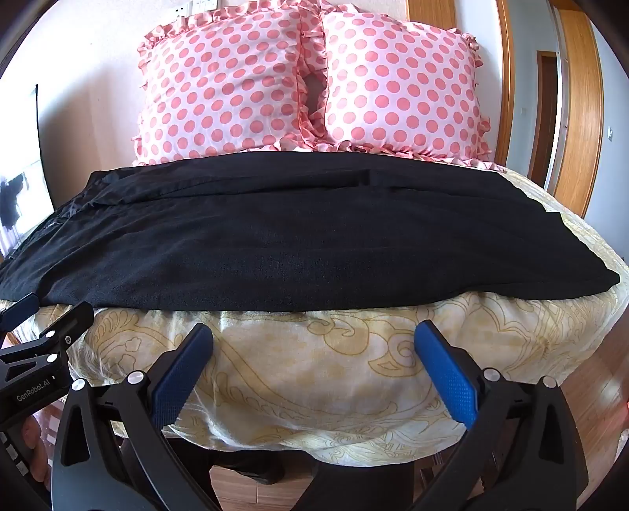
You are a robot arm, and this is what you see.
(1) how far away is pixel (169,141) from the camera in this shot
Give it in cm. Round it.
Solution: 46cm
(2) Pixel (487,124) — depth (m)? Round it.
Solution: 0.47m
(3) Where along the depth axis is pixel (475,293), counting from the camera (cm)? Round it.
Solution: 13cm
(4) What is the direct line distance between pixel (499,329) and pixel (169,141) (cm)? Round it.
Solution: 65cm
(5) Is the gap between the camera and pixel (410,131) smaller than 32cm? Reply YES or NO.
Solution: NO
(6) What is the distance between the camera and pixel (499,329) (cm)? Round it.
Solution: 11cm
